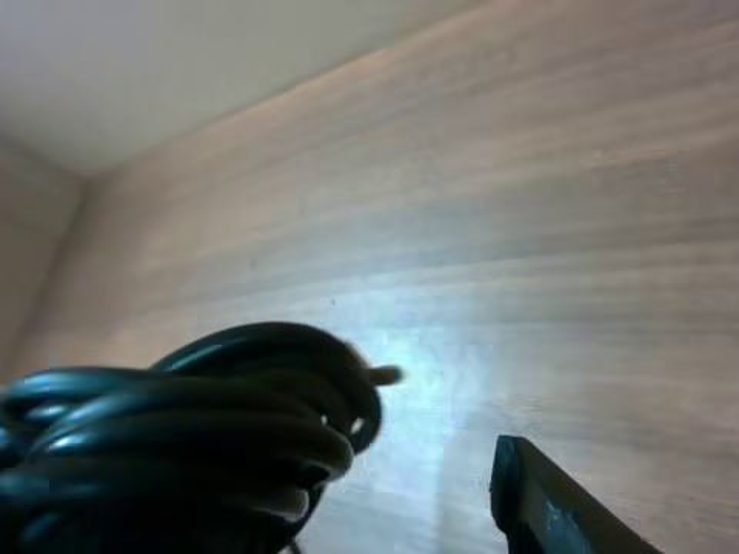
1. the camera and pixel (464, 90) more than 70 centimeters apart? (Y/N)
N
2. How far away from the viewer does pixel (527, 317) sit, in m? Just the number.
0.28
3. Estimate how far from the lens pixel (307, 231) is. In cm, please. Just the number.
43
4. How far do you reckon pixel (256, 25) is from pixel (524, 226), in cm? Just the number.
34
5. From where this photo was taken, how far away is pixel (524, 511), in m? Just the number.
0.08
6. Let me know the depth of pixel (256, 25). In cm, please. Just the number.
47
